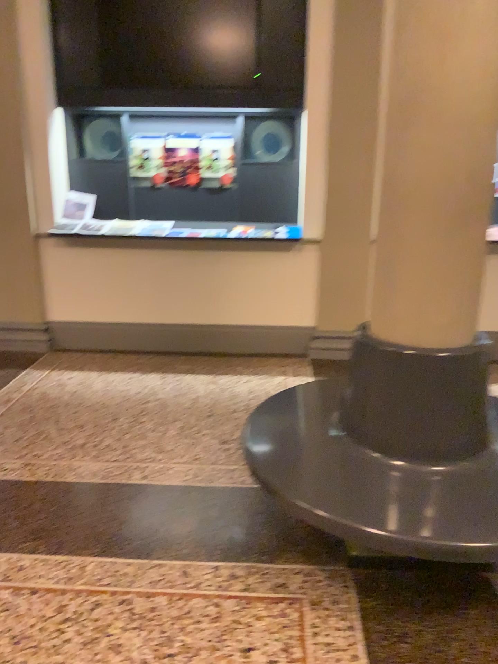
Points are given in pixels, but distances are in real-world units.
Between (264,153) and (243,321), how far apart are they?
145cm

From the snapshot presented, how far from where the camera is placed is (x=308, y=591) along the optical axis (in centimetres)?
197

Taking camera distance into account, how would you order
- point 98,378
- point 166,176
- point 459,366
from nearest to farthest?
point 459,366
point 98,378
point 166,176

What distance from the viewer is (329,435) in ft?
7.19

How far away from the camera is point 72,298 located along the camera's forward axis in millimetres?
4629

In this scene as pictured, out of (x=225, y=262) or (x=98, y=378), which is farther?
(x=225, y=262)

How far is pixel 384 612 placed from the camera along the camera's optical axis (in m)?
1.88

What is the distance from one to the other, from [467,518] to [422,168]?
1.13m

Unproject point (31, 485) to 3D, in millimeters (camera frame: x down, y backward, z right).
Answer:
(765, -2631, -1034)

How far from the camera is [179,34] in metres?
4.26

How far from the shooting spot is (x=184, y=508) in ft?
8.04

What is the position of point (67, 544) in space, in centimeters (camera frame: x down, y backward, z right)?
(88, -221, -72)

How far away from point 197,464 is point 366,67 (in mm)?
3050

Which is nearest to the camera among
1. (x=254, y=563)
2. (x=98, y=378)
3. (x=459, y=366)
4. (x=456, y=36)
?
(x=456, y=36)

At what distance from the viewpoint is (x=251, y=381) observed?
156 inches

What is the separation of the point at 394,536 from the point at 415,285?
0.84 m

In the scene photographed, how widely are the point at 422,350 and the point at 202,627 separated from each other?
3.95 feet

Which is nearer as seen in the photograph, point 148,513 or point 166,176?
point 148,513

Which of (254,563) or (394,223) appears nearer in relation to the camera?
(394,223)

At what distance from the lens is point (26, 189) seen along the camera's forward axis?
172 inches

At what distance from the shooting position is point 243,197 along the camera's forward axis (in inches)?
185

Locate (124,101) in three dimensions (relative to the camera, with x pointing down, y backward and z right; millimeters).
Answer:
(-1777, -4383, -981)

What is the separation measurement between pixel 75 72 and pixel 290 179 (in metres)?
1.90
